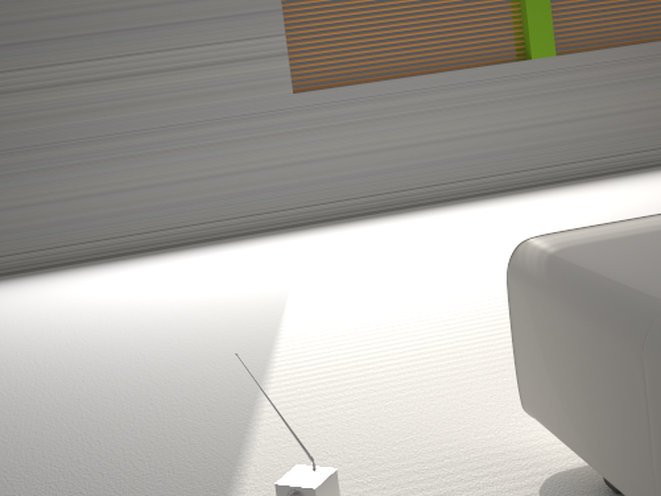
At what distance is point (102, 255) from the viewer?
5.67 m

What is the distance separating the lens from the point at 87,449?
3271mm

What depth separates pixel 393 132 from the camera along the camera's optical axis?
19.3 feet

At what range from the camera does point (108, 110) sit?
555 centimetres

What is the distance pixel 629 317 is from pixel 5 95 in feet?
12.9

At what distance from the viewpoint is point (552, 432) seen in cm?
269

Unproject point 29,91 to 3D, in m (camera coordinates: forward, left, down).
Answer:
(5.45, 1.42, -0.74)

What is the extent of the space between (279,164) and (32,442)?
8.71ft

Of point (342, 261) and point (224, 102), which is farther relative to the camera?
point (224, 102)

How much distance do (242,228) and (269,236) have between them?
0.56 ft

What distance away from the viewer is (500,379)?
3.40 metres

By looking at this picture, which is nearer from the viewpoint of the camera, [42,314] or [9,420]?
[9,420]

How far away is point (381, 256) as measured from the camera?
16.5 feet

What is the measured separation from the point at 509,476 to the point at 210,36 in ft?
11.0

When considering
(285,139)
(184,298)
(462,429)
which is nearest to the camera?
(462,429)

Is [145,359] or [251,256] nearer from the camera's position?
[145,359]

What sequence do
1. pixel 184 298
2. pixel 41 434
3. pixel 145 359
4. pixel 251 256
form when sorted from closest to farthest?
pixel 41 434
pixel 145 359
pixel 184 298
pixel 251 256

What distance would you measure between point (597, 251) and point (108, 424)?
158 cm

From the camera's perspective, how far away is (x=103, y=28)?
5.47 m

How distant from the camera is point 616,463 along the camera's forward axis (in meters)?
2.35

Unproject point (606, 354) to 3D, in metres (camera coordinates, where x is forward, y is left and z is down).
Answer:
(2.30, -0.53, 0.20)

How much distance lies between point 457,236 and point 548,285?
2.66 metres

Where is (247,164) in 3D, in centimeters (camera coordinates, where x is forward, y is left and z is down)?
(575, 41, -41)
